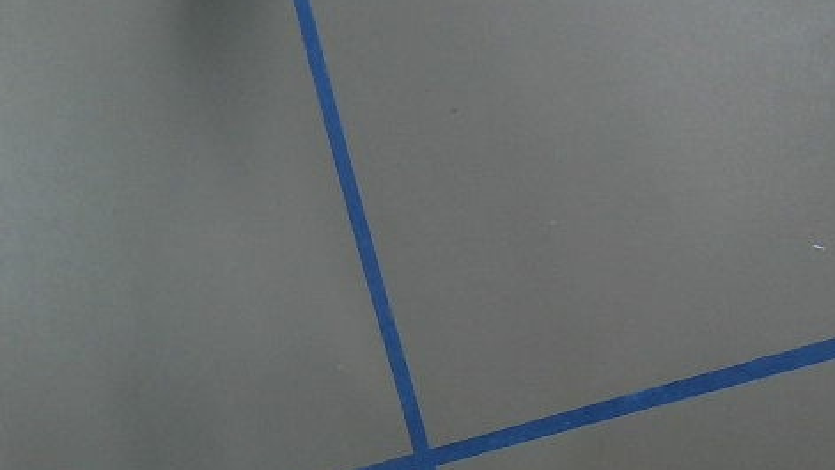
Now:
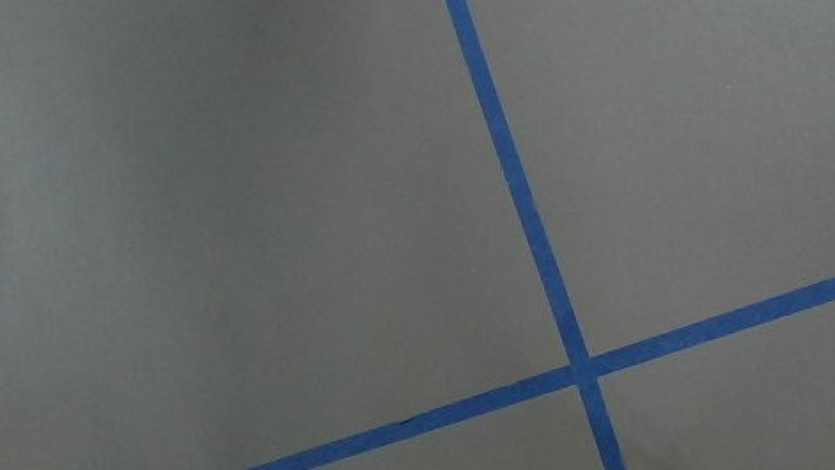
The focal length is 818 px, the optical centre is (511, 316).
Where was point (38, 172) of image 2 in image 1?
[61, 263]
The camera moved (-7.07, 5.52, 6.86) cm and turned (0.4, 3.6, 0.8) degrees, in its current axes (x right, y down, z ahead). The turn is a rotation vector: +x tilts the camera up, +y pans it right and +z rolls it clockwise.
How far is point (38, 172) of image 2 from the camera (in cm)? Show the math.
In image 1: (61, 263)
Lens distortion: small
Without the rotation = (61, 263) rotated by (-0.4, -3.6, -0.8) degrees = (-9, 274)
Parallax in y = 274 - 172 = 102 px
Pixels from centre = 274 - 316 = -42 px
Depth = (focal length * move down - pixels from centre * move ahead) / parallax = (818 * 5.52 - (-42) * 6.86) / 102 = (4515.36 - (-288.12)) / 102 = 4803.48 / 102 = 47.1 cm
